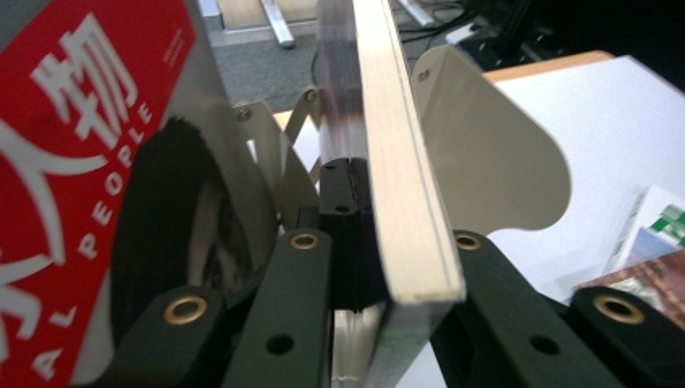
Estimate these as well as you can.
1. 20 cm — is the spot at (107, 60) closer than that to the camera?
Yes.
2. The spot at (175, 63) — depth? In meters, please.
0.137 m.
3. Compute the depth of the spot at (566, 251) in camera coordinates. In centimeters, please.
35.5 cm.
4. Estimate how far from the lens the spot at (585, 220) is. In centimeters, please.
38.0 cm.
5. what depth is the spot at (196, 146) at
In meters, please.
0.154 m.
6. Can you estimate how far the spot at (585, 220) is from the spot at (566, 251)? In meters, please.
0.054 m.
